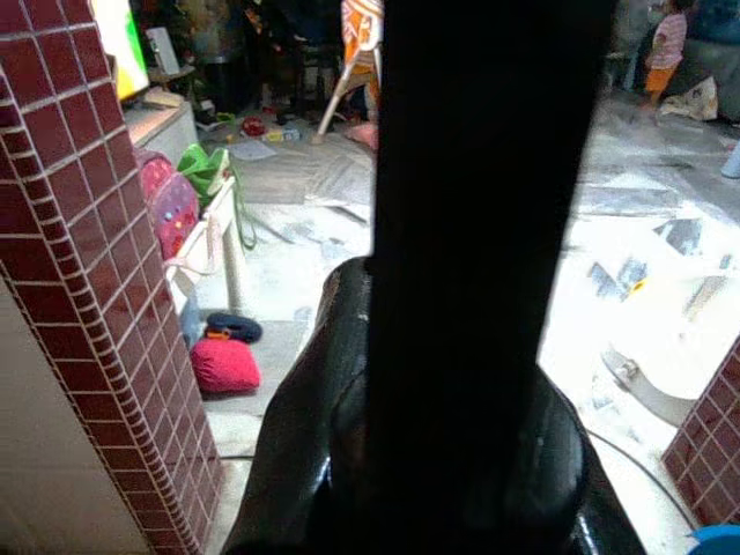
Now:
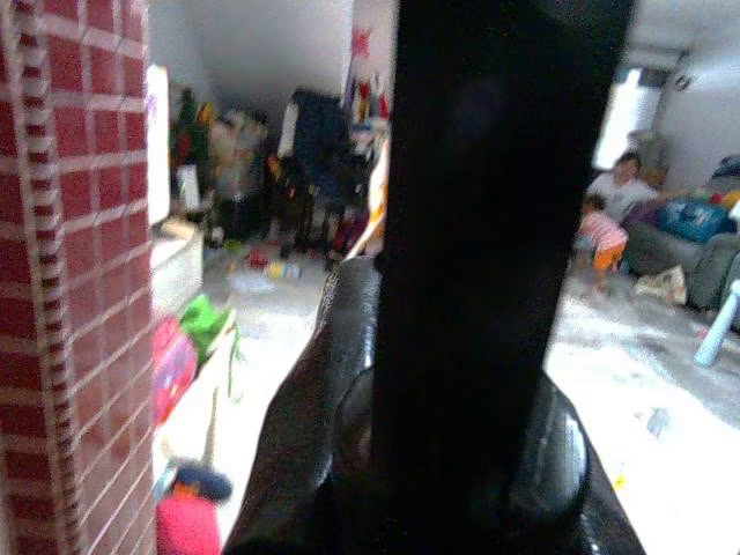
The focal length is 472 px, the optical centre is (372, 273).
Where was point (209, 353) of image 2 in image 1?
[211, 195]
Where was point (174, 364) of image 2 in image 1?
[172, 198]
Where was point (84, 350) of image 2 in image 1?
[46, 132]
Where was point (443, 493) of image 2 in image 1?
on the gripper
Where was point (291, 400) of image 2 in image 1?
on the gripper
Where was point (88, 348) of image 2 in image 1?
[49, 130]
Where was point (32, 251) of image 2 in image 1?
out of view
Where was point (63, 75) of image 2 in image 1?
out of view
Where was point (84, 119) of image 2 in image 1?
out of view
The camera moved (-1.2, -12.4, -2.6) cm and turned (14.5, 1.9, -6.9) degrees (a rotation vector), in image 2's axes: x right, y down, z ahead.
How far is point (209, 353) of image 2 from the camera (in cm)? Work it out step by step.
Same point in image 1: (211, 195)
Lens distortion: small
Corrected for the turn = (211, 195) rotated by (-14.5, -1.9, 6.9) degrees = (199, 295)
Parallax in y = 295 - 353 = -58 px
Pixels from centre = 295 - 273 = 22 px
Depth = (focal length * move down - pixels from centre * move ahead) / parallax = (472 * (-12.4) - 22 * (-2.6)) / (-58) = (-5852.8 - (-57.2)) / (-58) = -5795.6 / (-58) = 99.9 cm
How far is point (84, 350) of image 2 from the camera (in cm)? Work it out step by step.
Same point in image 1: (46, 132)
Lens distortion: small
Corrected for the turn = (46, 132) rotated by (-14.5, -1.9, 6.9) degrees = (52, 216)
Parallax in y = 216 - 350 = -134 px
Pixels from centre = 216 - 273 = -57 px
Depth = (focal length * move down - pixels from centre * move ahead) / parallax = (472 * (-12.4) - (-57) * (-2.6)) / (-134) = (-5852.8 - 148.2) / (-134) = -6001 / (-134) = 44.8 cm
